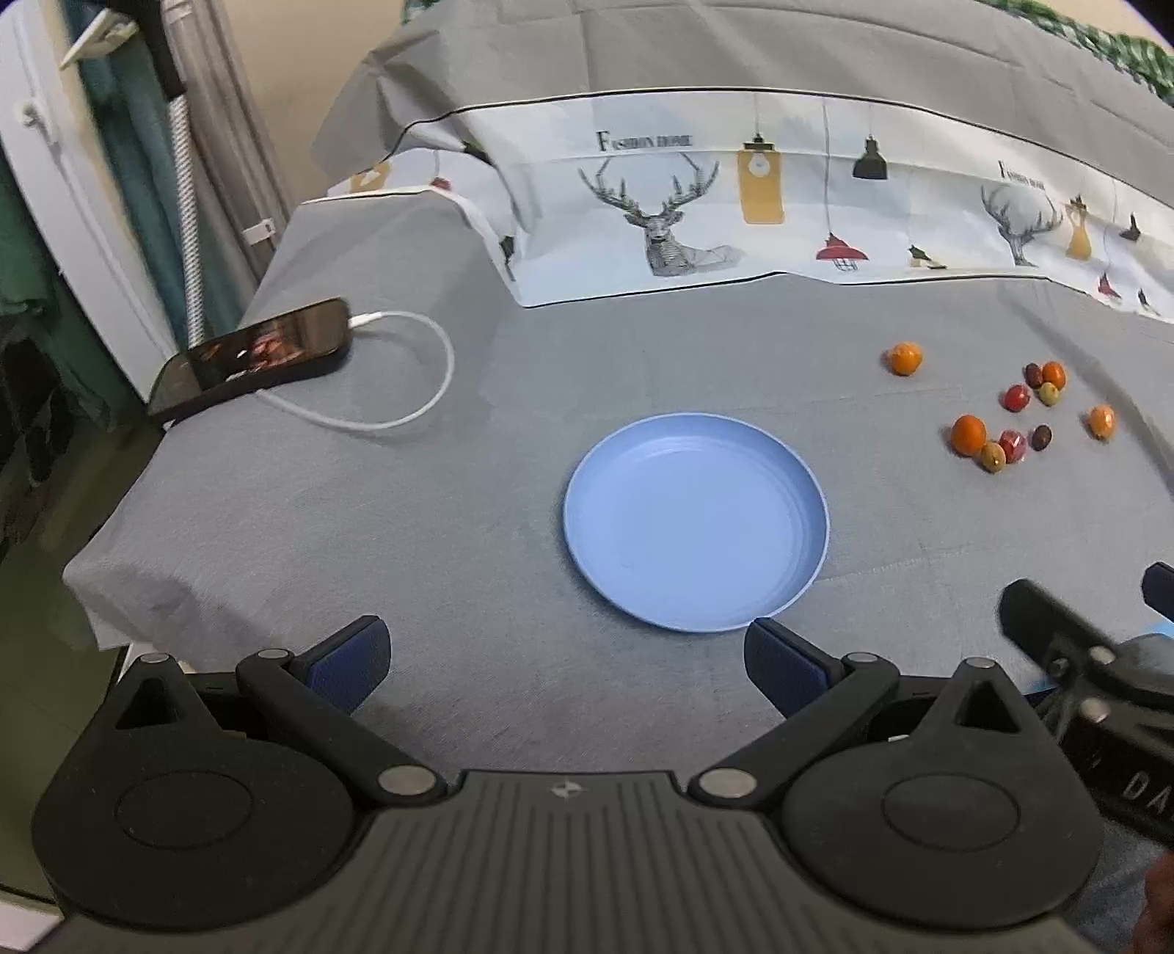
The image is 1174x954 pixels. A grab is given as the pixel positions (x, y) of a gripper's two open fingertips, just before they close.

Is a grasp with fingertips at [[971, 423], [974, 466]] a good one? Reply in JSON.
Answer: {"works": true}

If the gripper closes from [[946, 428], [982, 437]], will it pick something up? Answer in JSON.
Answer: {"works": true}

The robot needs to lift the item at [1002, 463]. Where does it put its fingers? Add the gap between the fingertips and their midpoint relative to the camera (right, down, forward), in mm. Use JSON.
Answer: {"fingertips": [[950, 420], [1008, 473]], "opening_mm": 81, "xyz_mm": [393, -42, 416]}

